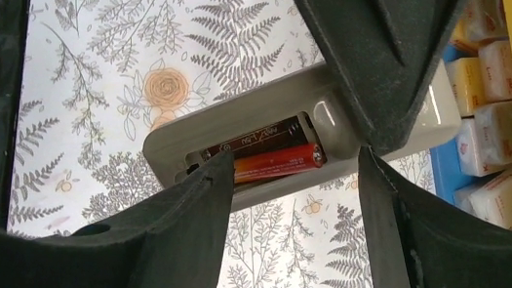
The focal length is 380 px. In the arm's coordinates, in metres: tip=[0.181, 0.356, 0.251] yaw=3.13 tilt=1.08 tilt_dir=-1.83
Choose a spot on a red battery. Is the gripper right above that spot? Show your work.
Red battery: pixel (295, 159)
Going straight down, the gripper lands at: (296, 159)
Offset right in the image ≈ 0.001 m
Offset up in the image ≈ 0.000 m
Image right, in the arm's axes = (cos(yaw), sin(yaw)) = (cos(3.13), sin(3.13)) = (-1.000, 0.012)
Image up, in the arm's axes = (-sin(yaw), cos(yaw)) = (-0.012, -1.000)
Move = offset right × image right + offset up × image up = 0.001 × (-1.000, 0.012) + 0.000 × (-0.012, -1.000) = (-0.001, 0.000) m
New position = tip + move = (0.181, 0.356) + (-0.001, 0.000) = (0.180, 0.356) m
Distance to move = √((-0.001)² + 0.000²) = 0.001 m
Lined up (within 0.02 m)? 0.001 < 0.02, so yes
